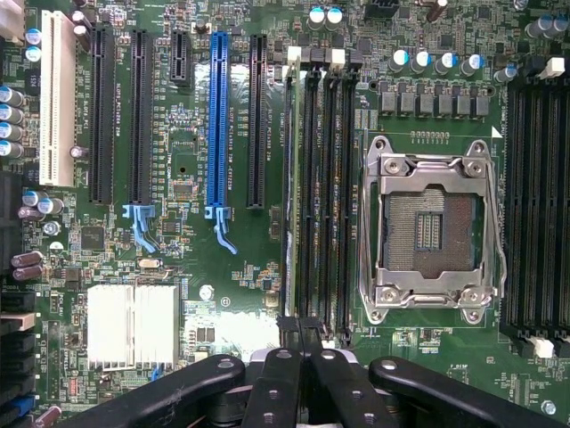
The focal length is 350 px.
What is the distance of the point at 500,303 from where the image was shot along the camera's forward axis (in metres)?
0.20

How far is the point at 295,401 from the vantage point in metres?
0.08

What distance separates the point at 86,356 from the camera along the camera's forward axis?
189 millimetres

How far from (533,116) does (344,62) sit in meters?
0.11

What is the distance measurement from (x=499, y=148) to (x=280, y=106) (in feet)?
0.41

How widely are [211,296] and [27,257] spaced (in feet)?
0.32

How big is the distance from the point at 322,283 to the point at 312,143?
77mm

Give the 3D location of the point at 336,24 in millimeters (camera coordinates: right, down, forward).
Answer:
(28, -103, 185)

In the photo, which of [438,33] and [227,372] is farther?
[438,33]

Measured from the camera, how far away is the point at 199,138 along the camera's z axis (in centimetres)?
18.9

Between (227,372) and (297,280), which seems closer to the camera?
(227,372)

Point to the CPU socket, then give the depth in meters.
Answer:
[432,224], 0.193 meters

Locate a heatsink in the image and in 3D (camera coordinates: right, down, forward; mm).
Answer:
(132, 326), at (-79, 56, 180)

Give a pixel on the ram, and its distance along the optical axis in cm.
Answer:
(297, 178), 18.7 cm

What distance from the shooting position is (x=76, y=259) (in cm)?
18.8

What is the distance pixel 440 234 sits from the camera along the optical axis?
194 mm

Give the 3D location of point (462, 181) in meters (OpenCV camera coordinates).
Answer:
(0.096, -0.020, 0.188)

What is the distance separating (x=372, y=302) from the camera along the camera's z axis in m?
0.19

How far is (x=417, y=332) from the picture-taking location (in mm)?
196
